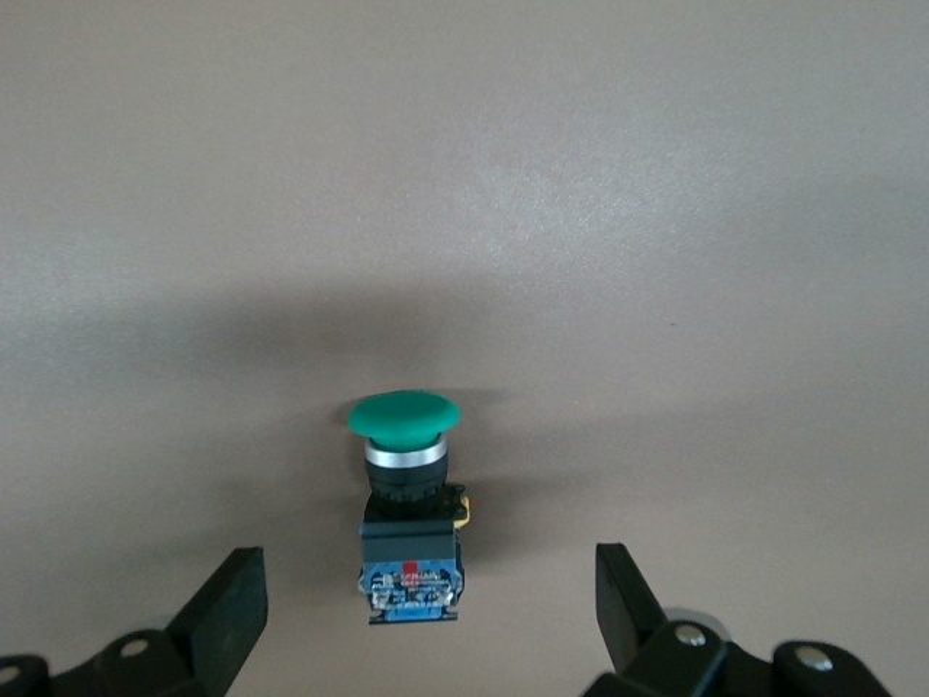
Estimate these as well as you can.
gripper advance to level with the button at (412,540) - 3.0 centimeters
